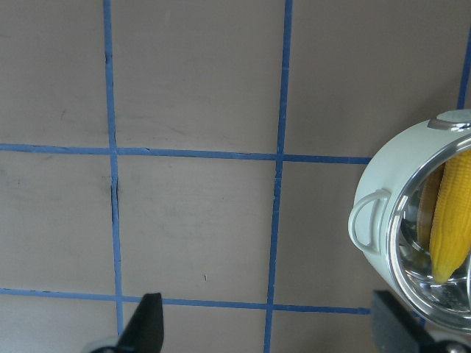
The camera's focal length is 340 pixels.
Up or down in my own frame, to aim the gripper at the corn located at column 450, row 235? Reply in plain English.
In the gripper's own frame, the vertical direction toward the corn located at column 450, row 235 is down.

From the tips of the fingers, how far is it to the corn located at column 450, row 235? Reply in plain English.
From the fingertips, the distance to the corn located at column 450, row 235 comes to 0.361m.

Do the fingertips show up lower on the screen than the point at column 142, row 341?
No.

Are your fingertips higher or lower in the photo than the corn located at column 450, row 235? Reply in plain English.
In the photo, the fingertips appear lower than the corn located at column 450, row 235.

